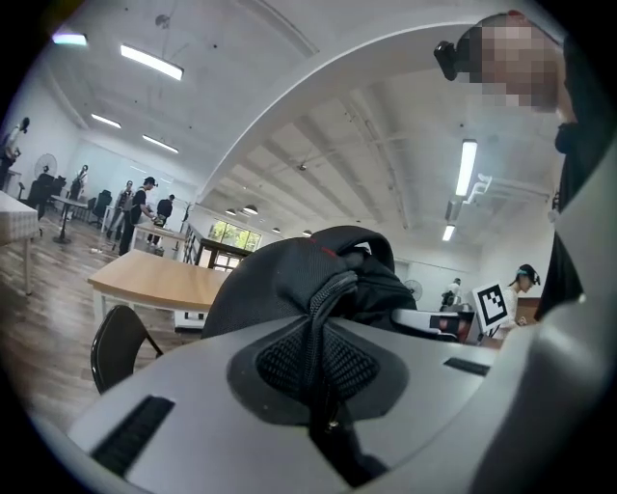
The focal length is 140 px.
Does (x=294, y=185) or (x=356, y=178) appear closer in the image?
(x=356, y=178)

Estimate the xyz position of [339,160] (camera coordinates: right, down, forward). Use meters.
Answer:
(0.701, -2.150, 3.301)

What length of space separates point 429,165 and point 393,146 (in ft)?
2.844

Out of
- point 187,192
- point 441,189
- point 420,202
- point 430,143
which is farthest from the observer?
point 187,192

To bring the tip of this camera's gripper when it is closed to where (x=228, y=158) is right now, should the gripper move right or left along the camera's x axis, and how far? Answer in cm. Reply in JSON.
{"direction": "left", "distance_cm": 123.1}

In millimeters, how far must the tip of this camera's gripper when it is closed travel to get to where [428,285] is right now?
6279

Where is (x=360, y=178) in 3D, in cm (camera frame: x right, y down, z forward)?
(136.6, -191.5, 379.7)

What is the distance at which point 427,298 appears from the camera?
4371 mm

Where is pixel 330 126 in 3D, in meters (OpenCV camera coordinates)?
(0.361, -2.351, 2.375)

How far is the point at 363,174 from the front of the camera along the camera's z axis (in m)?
3.543

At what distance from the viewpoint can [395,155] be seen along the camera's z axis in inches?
94.87

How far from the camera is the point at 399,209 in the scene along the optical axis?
4.049 metres

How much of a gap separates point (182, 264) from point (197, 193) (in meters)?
5.199

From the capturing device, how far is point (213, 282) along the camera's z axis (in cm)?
99.1

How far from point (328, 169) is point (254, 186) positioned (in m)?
3.419

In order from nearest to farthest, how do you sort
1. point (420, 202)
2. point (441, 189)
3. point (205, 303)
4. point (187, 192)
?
point (205, 303) → point (441, 189) → point (420, 202) → point (187, 192)

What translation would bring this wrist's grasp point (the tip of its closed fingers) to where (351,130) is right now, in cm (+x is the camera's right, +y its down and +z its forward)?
(75.2, -228.0, 220.3)

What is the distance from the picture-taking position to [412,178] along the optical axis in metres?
2.842

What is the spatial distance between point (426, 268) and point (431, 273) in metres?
0.256

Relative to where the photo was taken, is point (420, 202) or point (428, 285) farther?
point (428, 285)

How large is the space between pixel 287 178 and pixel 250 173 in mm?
1495

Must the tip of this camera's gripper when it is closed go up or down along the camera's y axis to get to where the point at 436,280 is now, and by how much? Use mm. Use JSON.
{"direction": "down", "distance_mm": 1185}

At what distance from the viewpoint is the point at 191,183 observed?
4.262 m

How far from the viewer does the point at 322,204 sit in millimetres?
6445

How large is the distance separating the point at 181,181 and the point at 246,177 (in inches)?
97.84

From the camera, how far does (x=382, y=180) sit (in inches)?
139.44

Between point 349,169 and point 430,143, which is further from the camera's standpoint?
point 349,169
